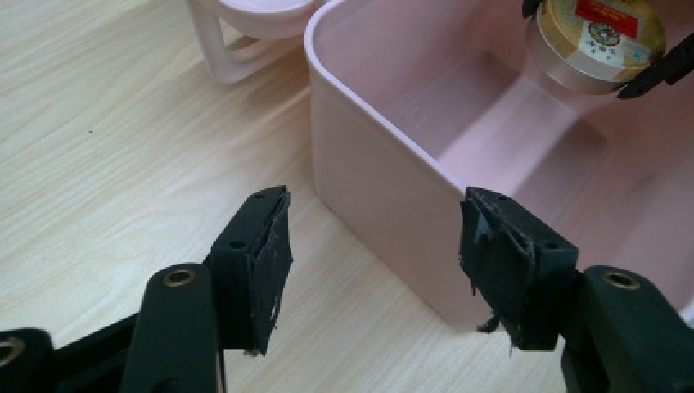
The tin at <596, 38> has a depth from the camera of 192mm.
The spot at <490, 369> sits 210mm from the camera.
Looking through the camera, the spot at <128, 257> is about 216mm away.
Relative to the camera, the spot at <241, 30> sits at a depth of 155mm.
The distance from the camera to the spot at <639, 130> exceeds that to the spot at <657, 66> by 75mm.
In this photo, of the spot at <334, 45> and the spot at <297, 110>, the one closer to the camera is the spot at <334, 45>.
